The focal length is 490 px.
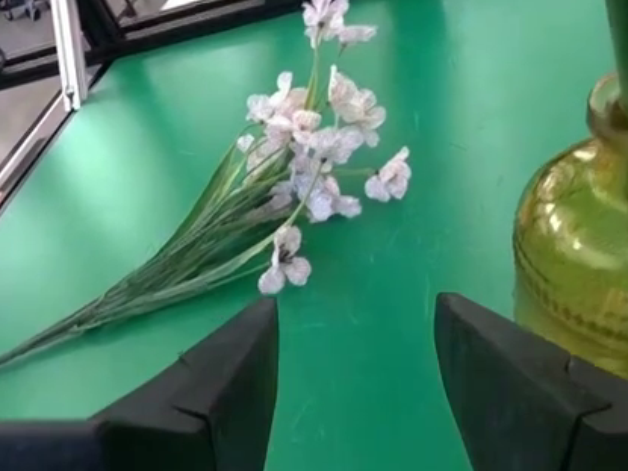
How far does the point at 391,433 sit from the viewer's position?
20.3 cm

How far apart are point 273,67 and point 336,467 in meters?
0.38

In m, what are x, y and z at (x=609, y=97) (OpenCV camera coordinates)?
(0.068, -0.032, 0.114)

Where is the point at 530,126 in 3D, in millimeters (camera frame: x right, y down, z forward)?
(137, -69, 311)

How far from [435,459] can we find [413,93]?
26.9 centimetres

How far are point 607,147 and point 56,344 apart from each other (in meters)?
0.30

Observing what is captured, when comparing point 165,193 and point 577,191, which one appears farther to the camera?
point 165,193

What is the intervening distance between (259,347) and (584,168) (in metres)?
0.10

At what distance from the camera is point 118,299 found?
282 mm

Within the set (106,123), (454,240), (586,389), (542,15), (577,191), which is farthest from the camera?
(106,123)

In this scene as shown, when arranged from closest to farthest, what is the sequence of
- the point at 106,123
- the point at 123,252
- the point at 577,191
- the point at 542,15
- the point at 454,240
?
the point at 577,191
the point at 454,240
the point at 123,252
the point at 542,15
the point at 106,123

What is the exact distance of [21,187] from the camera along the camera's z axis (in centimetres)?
44.7

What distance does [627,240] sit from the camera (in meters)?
0.12

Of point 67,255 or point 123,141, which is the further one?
point 123,141

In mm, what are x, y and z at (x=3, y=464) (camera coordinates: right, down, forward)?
(-22, 16, 33)

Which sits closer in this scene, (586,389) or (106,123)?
(586,389)

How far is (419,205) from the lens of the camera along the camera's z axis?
29.0cm

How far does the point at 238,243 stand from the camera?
291mm

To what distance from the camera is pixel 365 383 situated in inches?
8.70

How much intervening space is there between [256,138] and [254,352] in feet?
0.81

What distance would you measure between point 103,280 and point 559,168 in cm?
28.2

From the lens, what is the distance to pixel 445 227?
27.2 cm

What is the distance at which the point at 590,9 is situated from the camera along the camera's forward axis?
389mm
